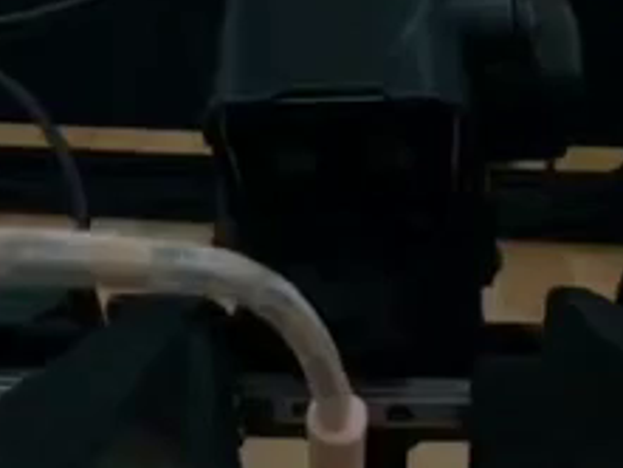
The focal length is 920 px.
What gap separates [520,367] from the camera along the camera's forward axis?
0.176 m

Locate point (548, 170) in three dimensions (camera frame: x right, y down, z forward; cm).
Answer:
(16.5, -4.5, 64.5)

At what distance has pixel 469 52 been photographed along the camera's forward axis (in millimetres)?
163

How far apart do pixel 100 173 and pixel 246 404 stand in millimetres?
454

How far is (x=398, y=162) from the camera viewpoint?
163 millimetres

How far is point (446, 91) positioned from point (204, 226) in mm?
436

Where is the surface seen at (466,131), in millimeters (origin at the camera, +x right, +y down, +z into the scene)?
(27, -18, 159)

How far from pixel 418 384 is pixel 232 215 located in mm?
51

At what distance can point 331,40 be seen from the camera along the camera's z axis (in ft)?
0.522

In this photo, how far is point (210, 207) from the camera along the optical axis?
58.1cm

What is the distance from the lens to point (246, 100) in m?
0.153

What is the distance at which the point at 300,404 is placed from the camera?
0.193 meters

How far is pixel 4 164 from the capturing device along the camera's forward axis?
2.048 feet

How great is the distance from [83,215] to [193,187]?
0.086 metres

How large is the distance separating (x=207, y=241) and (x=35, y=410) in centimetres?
48.9

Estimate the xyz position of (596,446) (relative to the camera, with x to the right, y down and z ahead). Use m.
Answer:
(0.028, 0.021, 0.093)

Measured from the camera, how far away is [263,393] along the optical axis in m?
0.195
